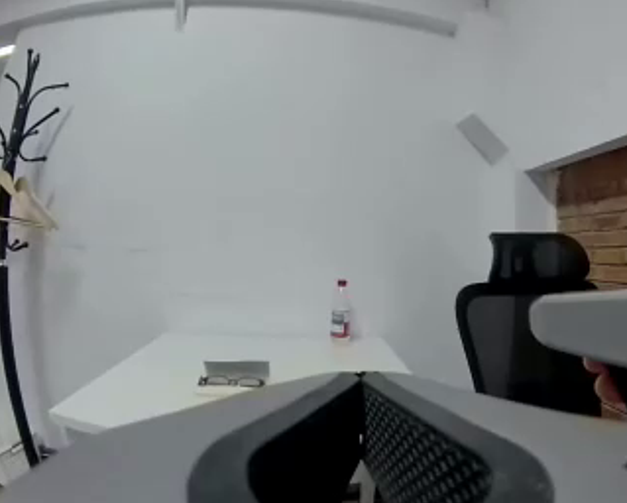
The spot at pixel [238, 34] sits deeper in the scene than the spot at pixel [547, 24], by 39.0 centimetres.
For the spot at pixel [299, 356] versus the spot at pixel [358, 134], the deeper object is the spot at pixel [358, 134].
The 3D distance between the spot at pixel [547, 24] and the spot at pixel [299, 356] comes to 153.8 centimetres.
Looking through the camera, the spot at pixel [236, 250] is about 112.4 centimetres away.
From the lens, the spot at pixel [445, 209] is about 112.9 centimetres away.
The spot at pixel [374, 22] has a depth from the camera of 111.6 centimetres.
